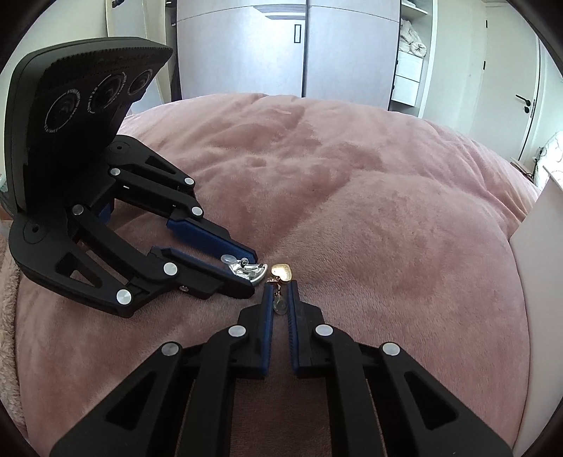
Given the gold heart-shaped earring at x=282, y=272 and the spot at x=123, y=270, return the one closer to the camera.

spot at x=123, y=270

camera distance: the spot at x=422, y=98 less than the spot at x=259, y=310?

No

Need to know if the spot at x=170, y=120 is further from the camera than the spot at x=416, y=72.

No

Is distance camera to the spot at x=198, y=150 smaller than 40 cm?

Yes

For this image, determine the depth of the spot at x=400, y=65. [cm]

95.5

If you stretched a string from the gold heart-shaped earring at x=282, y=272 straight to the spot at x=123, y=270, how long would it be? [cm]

8.5

